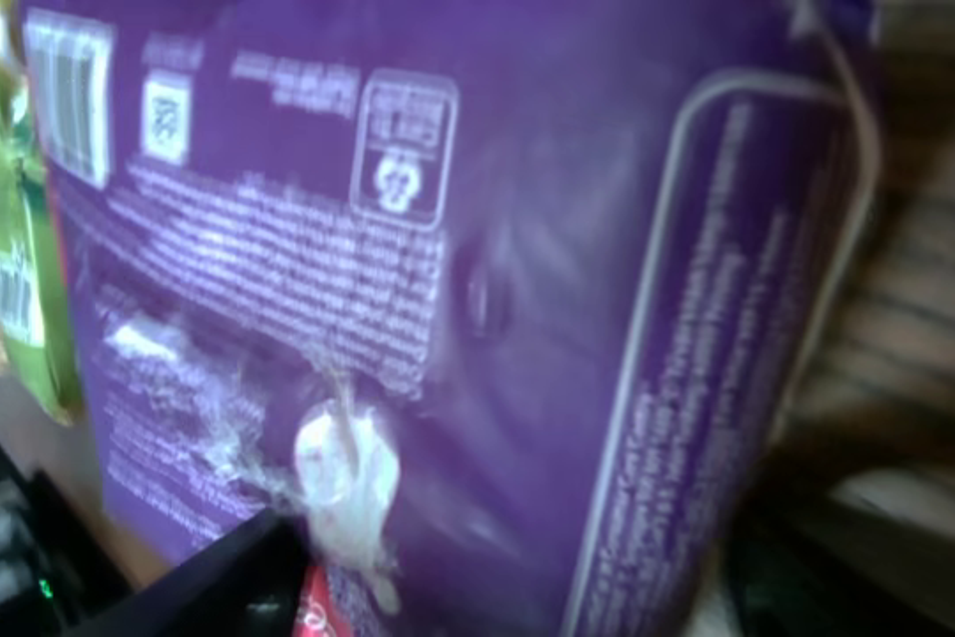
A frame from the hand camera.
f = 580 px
Camera's-eye view: which sideways move, left or right, would carry the gripper clear of the green packet at (30,292)? Format: JSON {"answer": "right"}
Reading the picture like a line of English text, which of the purple packet at (458,223) or the green packet at (30,292) would you reach first? Format: JSON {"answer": "the green packet"}
Suppose scene points in front of the lens get negative z values. Which object's z is the maximum of the two, the purple packet at (458,223) or the green packet at (30,292)? Format: JSON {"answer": "the purple packet"}
If a photographer sorted just the green packet at (30,292) and the purple packet at (458,223) into near and far layers, would the purple packet at (458,223) go in the foreground or the background? Format: JSON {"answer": "the foreground"}
